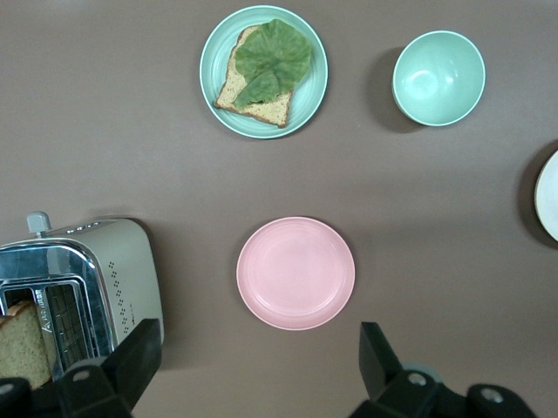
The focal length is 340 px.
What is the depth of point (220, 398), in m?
0.622
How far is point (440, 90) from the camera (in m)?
0.530
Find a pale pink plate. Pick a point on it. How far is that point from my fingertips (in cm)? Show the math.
Where the fingertips would meet: pixel (260, 340), depth ≈ 16.4 cm
Pale pink plate: pixel (296, 273), depth ≈ 58.6 cm
Forward = object depth - fingertip depth = 58.6 - 16.4 = 42.2 cm
Right of the fingertips ≈ 3.7 cm
Down from the fingertips ≈ 4.2 cm
Distance = √(forward² + right² + down²) = √(42.2² + 3.7² + 4.2²) = 42.6 cm
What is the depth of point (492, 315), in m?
0.592
